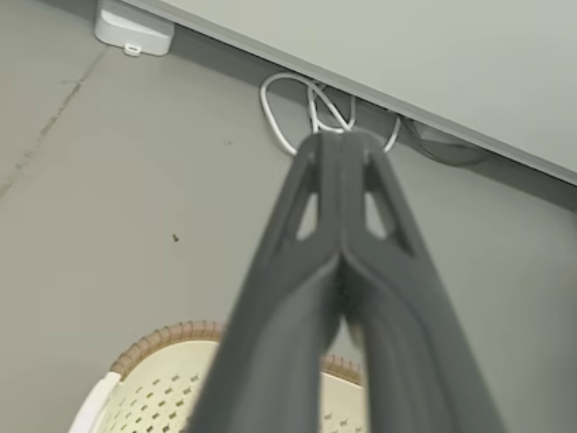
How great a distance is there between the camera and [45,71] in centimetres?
75.5

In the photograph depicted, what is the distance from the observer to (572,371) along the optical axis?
77.4 cm

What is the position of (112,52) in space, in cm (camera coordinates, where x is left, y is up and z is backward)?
(21.4, 20.1, -81.6)

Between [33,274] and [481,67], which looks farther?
[481,67]

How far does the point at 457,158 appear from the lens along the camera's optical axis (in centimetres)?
93.5

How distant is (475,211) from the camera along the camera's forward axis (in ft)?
2.918

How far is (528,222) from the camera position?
91.9 centimetres

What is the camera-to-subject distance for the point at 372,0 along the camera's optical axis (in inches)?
29.56

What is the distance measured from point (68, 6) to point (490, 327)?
0.648m

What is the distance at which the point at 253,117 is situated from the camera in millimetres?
839

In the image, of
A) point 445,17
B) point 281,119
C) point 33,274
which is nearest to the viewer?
point 33,274

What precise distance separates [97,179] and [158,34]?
0.235m

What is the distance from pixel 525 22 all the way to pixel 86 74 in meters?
0.519

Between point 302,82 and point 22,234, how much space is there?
43.5cm

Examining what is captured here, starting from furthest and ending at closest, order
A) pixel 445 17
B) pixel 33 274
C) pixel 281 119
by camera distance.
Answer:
pixel 281 119 > pixel 445 17 > pixel 33 274

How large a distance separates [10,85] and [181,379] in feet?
1.374

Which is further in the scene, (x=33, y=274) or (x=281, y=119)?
(x=281, y=119)

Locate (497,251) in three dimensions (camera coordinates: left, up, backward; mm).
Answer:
(-272, -45, -856)

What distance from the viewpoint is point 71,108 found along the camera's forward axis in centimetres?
73.6

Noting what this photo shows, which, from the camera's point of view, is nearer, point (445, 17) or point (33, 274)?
point (33, 274)

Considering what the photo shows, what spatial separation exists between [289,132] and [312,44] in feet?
0.381

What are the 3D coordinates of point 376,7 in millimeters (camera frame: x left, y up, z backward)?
(-104, 247, -756)

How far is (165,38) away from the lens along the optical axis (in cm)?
83.3
